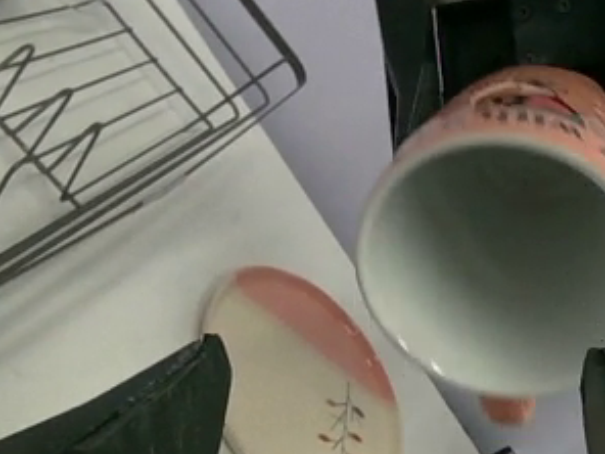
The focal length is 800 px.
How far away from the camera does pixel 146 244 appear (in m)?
0.594

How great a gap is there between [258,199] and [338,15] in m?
0.206

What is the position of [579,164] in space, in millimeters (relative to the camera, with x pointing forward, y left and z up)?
(153, -55, 12)

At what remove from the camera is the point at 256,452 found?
1.786 ft

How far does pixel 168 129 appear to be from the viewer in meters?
0.683

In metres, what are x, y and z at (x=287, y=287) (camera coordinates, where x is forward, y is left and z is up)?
(0.668, 0.011, -0.050)

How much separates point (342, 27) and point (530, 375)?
0.656 metres

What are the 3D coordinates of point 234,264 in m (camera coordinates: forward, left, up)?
(0.655, 0.052, -0.031)

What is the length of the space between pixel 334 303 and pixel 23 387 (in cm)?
30.2

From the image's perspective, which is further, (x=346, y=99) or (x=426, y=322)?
(x=346, y=99)

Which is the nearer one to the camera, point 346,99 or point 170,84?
point 170,84

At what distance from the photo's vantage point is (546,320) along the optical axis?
187mm

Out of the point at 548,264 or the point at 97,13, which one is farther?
the point at 97,13

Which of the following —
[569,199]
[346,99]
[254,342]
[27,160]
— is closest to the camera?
[569,199]

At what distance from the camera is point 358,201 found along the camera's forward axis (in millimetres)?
826

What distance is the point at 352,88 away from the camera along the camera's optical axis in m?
0.804

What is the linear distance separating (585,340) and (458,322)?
0.107ft

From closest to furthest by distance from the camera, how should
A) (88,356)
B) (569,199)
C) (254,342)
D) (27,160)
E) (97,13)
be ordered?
1. (569,199)
2. (88,356)
3. (27,160)
4. (254,342)
5. (97,13)

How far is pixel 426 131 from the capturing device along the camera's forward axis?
17.4 cm

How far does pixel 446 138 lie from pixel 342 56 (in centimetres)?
65.2

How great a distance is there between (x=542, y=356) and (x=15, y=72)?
0.497 metres

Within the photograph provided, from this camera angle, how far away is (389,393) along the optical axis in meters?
0.695

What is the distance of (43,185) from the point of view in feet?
1.813
